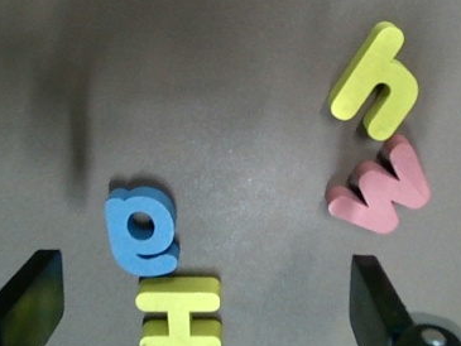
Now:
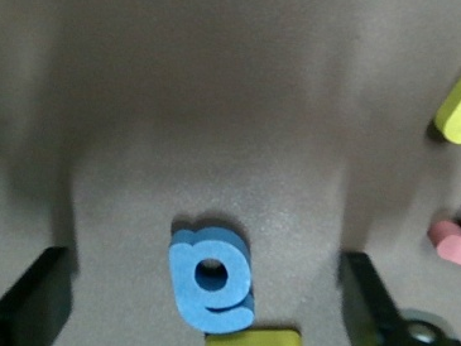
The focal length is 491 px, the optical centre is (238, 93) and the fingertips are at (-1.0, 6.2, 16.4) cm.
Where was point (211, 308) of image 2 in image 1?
[141, 255]
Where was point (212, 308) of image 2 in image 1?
[142, 255]
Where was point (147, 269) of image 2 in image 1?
[87, 221]
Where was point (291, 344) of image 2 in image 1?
[211, 287]
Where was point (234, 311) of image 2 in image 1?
[160, 257]
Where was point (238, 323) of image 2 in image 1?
[163, 268]
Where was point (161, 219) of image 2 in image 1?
[100, 178]
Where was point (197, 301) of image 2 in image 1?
[129, 248]
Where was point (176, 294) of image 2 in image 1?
[111, 242]
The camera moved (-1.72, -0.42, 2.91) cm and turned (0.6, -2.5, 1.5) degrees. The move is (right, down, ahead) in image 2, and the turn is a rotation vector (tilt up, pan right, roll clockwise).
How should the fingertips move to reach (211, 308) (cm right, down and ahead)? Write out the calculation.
In image 1: (141, 255)
Lens distortion: small
With the camera's turn undone = (141, 255) rotated by (-0.6, 2.5, -1.5) degrees = (167, 262)
Disparity in y = 262 - 308 = -46 px
Pixels from centre = 262 - 93 = 169 px
Depth = (focal length × move down - pixels from centre × move ahead) / disparity = (491 × (-0.42) - 169 × 2.91) / (-46) = (-206.22 - 491.79) / (-46) = -698.01 / (-46) = 15.2 cm
Right of the camera = (x - centre x) × depth / focal length = (211 - 238) × 15.2 / 491 = -0.8 cm
Down from the camera = (y - centre y) × depth / focal length = (308 - 93) × 15.2 / 491 = 6.7 cm
Offset = (right, down, depth) - fingertips = (-0.8, 6.7, 15.2) - (-1.0, 6.2, 16.4) = (0.2, 0.5, -1.2) cm
Between the fingers? yes
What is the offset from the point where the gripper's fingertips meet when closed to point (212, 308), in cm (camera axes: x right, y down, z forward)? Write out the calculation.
In image 1: (142, 255)
Lens distortion: small
With the camera's turn undone = (142, 255) rotated by (-0.6, 2.5, -1.5) degrees = (168, 262)
Disparity in y = 262 - 308 = -46 px
Pixels from centre = 262 - 93 = 169 px
Depth = (focal length × move down - pixels from centre × move ahead) / disparity = (491 × (-0.42) - 169 × 2.91) / (-46) = (-206.22 - 491.79) / (-46) = -698.01 / (-46) = 15.2 cm
Right of the camera = (x - centre x) × depth / focal length = (212 - 238) × 15.2 / 491 = -0.8 cm
Down from the camera = (y - centre y) × depth / focal length = (308 - 93) × 15.2 / 491 = 6.7 cm
Offset = (right, down, depth) - fingertips = (-0.8, 6.7, 15.2) - (-1.0, 6.2, 16.4) = (0.2, 0.5, -1.2) cm
Between the fingers? yes
